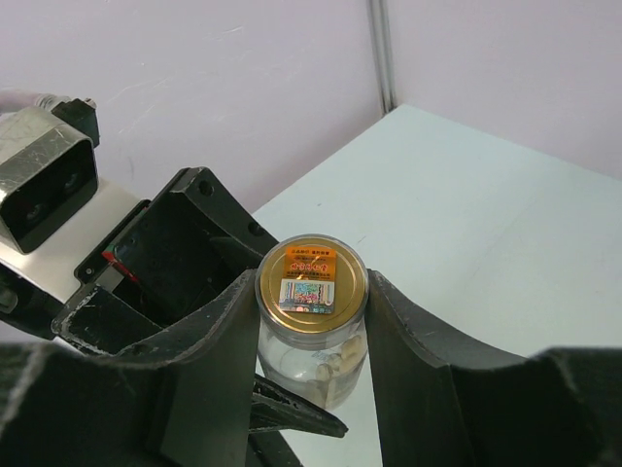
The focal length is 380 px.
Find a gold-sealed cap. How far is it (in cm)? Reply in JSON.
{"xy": [348, 299], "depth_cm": 12.9}
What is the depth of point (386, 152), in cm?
87.1
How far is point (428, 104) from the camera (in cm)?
90.7
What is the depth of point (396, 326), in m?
0.092
